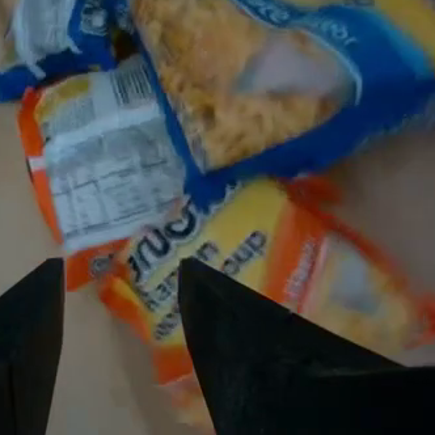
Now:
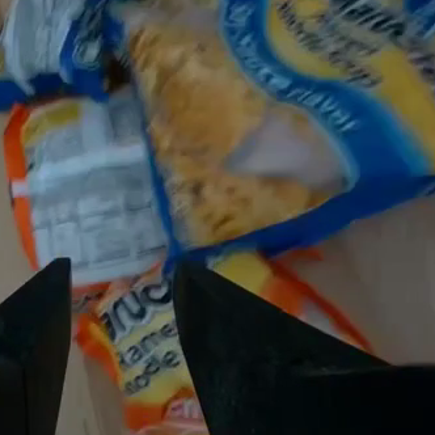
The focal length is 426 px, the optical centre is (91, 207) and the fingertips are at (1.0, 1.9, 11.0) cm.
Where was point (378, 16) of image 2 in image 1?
out of view
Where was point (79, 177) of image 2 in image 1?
[94, 141]
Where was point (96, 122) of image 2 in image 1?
[106, 90]
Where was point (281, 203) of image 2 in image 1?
[291, 116]
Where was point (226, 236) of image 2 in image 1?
[241, 154]
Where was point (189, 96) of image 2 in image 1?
[193, 35]
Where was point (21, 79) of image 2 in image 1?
[32, 62]
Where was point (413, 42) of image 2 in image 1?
out of view
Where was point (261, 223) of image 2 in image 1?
[274, 138]
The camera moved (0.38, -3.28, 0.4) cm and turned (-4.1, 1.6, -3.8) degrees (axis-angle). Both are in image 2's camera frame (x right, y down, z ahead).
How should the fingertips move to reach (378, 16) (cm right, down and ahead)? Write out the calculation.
Match in image 1: out of view, so can't triangulate
Estimated depth ≈ 15.5 cm
Right of the camera ≈ 10.6 cm
Down from the camera ≈ -7.1 cm
Offset = (right, down, depth) - fingertips = (10.6, -7.1, 15.5) - (1.0, 1.9, 11.0) = (9.6, -9.0, 4.5) cm
Between the fingers? no
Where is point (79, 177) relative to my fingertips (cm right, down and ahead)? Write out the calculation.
Match in image 1: (94, 141)
Lens distortion: small
Without the rotation = (94, 141) rotated by (4.1, -1.6, 3.8) degrees = (88, 109)
Disparity in y = 109 - 177 = -68 px
Pixels from centre = 109 - 207 = -98 px
Depth = (focal length * move down - pixels from centre * move ahead) / disparity = (426 * (-3.28) - (-98) * 0.4) / (-68) = (-1397.28 - (-39.2)) / (-68) = -1358.08 / (-68) = 20.0 cm
Right of the camera = (x - centre x) * depth / focal length = (79 - 91) * 20.0 / 426 = -0.6 cm
Down from the camera = (y - centre y) * depth / focal length = (177 - 207) * 20.0 / 426 = -1.4 cm
Offset = (right, down, depth) - fingertips = (-0.6, -1.4, 20.0) - (1.0, 1.9, 11.0) = (-1.6, -3.3, 9.0) cm
Between the fingers? no
